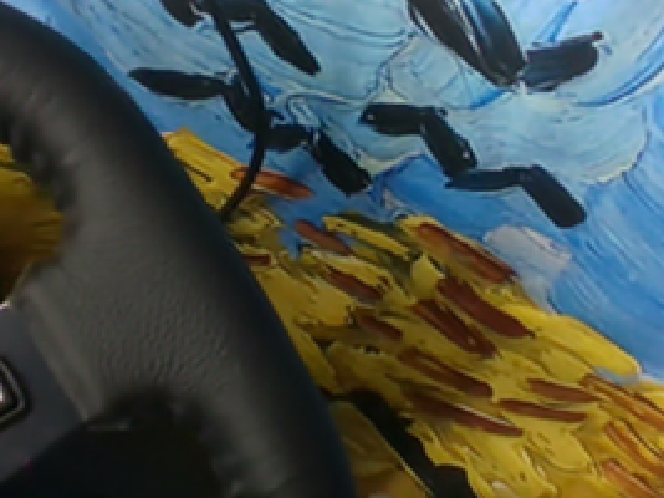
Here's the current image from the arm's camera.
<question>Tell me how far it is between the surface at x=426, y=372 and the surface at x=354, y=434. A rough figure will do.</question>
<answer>approximately 4 cm</answer>
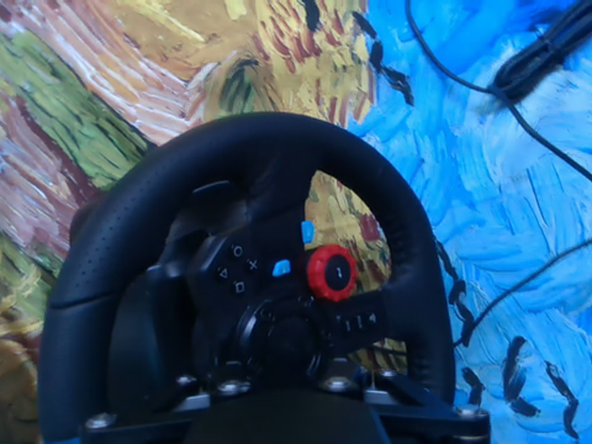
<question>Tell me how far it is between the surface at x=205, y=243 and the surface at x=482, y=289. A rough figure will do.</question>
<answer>approximately 27 cm</answer>
